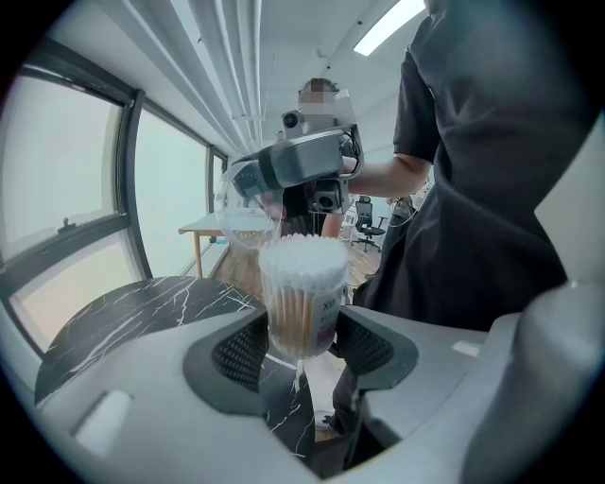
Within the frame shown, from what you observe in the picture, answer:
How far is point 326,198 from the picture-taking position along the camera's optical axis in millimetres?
172

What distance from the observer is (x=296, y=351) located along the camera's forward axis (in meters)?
0.092

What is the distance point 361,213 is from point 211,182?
9.856 ft

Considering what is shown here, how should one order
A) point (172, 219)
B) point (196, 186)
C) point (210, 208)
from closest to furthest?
point (172, 219) → point (196, 186) → point (210, 208)

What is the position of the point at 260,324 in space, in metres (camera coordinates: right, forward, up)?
(-0.029, 0.087, -0.060)

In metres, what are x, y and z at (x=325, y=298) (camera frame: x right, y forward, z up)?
(0.014, 0.081, -0.037)

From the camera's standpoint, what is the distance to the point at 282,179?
0.074 meters

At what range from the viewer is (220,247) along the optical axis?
7.172ft

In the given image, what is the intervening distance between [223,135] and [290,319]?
2.484 meters

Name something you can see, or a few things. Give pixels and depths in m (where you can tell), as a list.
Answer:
- table [124, 321]
- container [303, 293]: 0.078 m
- thin clear lid [245, 210]

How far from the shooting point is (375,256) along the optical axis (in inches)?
101.03

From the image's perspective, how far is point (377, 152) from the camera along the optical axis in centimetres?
255.3

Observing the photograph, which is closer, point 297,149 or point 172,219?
point 297,149

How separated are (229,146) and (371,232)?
3.116m

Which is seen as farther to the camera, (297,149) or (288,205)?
(288,205)

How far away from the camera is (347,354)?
3.40 inches

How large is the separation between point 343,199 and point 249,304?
0.415 m

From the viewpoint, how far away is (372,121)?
2.452 metres
